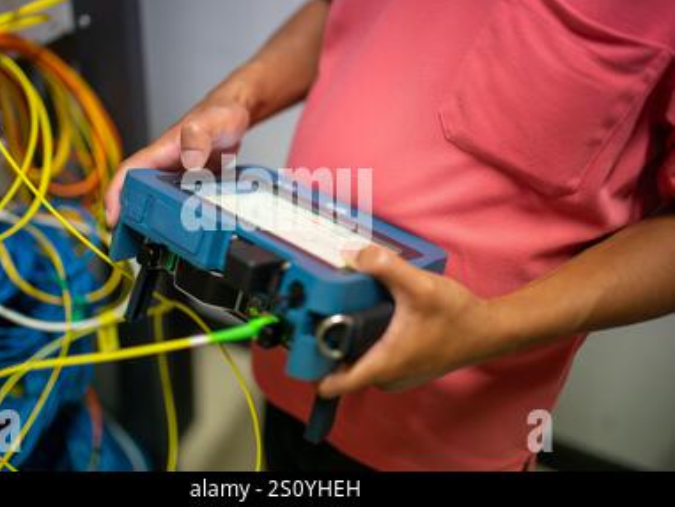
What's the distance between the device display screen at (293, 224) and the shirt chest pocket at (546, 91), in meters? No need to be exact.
about 0.21 m
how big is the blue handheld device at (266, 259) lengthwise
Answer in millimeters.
about 209 mm
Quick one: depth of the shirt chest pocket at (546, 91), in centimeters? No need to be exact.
about 78 cm
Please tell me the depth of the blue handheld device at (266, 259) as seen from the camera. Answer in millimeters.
about 713 mm
